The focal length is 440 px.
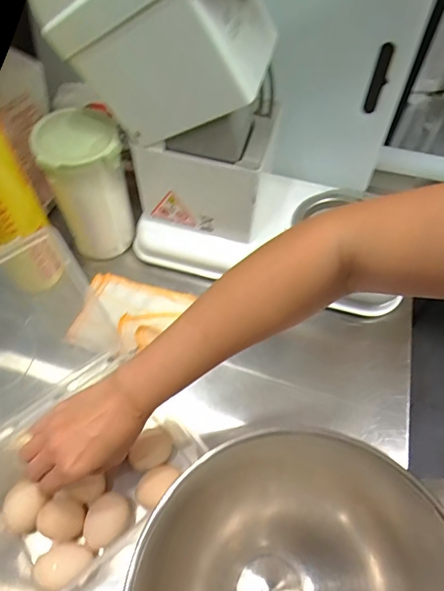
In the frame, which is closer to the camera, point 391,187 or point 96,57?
point 96,57

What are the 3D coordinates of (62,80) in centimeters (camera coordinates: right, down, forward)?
(-22.6, -30.5, 62.3)

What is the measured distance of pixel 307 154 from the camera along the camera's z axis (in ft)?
2.649

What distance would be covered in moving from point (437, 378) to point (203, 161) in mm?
1302

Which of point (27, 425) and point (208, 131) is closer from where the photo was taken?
point (27, 425)

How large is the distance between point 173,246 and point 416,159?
0.478 metres

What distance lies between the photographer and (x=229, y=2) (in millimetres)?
416

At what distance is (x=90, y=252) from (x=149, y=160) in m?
0.190

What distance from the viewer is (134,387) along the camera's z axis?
36.7cm

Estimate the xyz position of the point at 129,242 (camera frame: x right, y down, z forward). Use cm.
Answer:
(-14.1, -8.1, 67.1)

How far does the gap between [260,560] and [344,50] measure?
56.0 centimetres

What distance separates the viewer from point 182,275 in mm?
685

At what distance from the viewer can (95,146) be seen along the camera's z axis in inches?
20.23

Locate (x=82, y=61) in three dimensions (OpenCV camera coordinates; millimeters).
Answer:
(-142, -240, 449)

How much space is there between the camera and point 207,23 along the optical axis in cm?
37.9

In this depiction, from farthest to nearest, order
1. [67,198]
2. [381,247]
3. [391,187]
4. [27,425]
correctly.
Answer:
1. [391,187]
2. [67,198]
3. [27,425]
4. [381,247]

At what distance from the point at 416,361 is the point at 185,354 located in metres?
1.343

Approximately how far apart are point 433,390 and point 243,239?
1.178m

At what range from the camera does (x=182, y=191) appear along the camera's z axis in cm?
57.8

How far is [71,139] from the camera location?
1.707 feet

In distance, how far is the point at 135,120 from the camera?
0.494 metres

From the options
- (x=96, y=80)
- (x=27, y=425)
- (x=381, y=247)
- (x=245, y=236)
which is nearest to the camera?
(x=381, y=247)

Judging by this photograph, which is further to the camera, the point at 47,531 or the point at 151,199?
the point at 151,199
